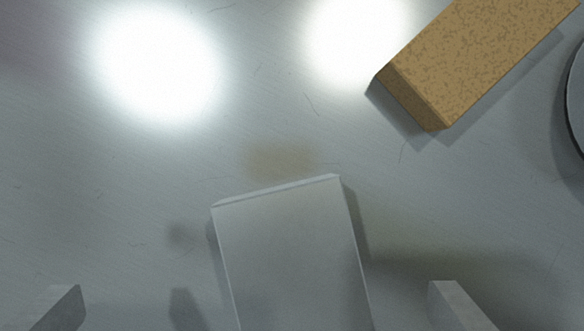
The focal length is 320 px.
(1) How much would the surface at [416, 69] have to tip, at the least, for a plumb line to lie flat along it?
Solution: Roughly 90 deg.
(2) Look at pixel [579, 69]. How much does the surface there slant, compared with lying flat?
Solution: Roughly 90 deg.
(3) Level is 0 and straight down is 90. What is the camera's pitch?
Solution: Roughly 88 deg.
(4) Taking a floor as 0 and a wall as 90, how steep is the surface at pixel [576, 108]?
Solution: Roughly 90 deg.
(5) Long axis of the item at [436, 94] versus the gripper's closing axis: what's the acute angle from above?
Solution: Roughly 43 deg.
